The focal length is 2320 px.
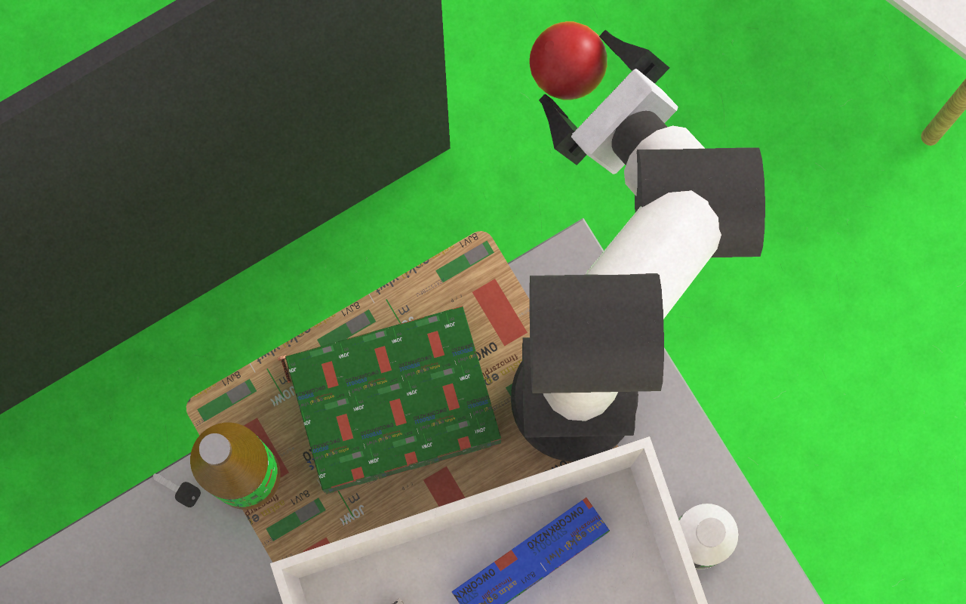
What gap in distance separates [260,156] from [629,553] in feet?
2.497

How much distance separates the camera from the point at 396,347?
2504 millimetres

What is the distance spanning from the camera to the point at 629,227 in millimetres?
2129

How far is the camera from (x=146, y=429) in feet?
11.349

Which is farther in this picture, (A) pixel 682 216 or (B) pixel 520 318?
(B) pixel 520 318

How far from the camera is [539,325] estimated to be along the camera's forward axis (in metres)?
2.016

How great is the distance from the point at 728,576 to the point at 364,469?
414mm

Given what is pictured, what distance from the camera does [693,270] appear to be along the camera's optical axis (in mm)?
2129

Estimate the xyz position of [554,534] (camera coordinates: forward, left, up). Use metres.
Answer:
(2.493, -0.077, -0.250)

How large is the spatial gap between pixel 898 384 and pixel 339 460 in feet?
4.117

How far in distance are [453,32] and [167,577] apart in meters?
1.288

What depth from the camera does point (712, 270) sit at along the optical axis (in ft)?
11.475

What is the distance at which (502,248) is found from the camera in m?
3.503

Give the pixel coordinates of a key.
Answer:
[181,491]

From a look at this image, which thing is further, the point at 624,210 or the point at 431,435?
the point at 624,210

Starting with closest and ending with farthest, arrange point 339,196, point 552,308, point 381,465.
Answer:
point 552,308 < point 381,465 < point 339,196

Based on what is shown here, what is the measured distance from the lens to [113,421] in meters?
3.461

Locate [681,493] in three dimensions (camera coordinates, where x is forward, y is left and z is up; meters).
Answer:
(2.540, -0.217, -0.209)
